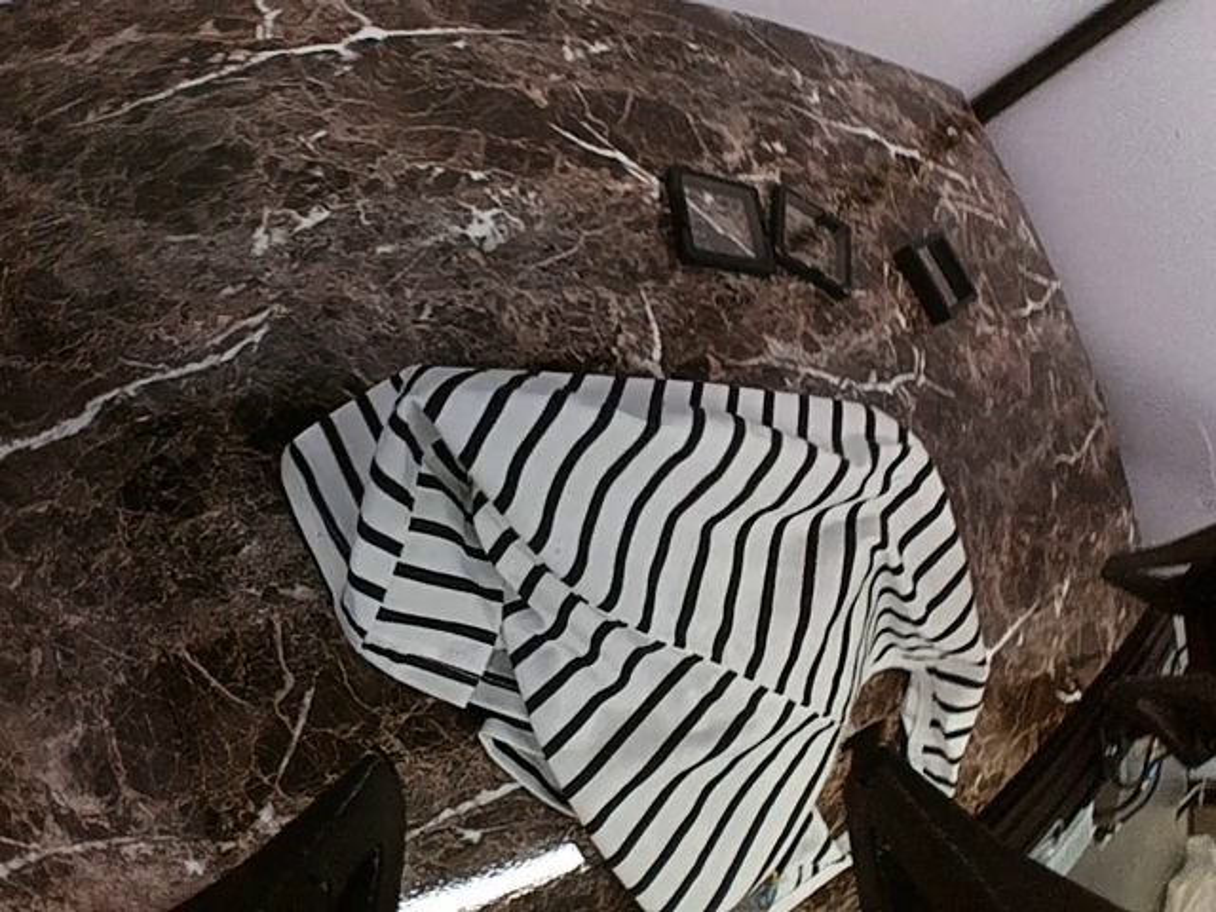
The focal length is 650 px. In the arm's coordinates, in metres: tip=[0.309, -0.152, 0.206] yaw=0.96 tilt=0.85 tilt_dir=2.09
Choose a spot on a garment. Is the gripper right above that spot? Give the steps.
Garment: pixel (648, 626)
Going straight down, the gripper lands at: (420, 713)
Error right in the picture: about 0.093 m
Error up in the picture: about 0.040 m
Picture right, in the arm's axes = (cos(yaw), sin(yaw)) = (cos(0.96), sin(0.96)) = (0.574, 0.819)
Picture up, in the arm's axes = (-sin(yaw), cos(yaw)) = (-0.819, 0.574)
Move = error right * picture right + error up * picture up = 0.093 * (0.574, 0.819) + 0.040 * (-0.819, 0.574) = (0.021, 0.099) m
Target = tip + move = (0.309, -0.152) + (0.021, 0.099) = (0.330, -0.053) m
Length of the move = sqrt(0.021^2 + 0.099^2) = 0.101 m
Lined up (within 0.02 m)? 0.101 >= 0.02, so no
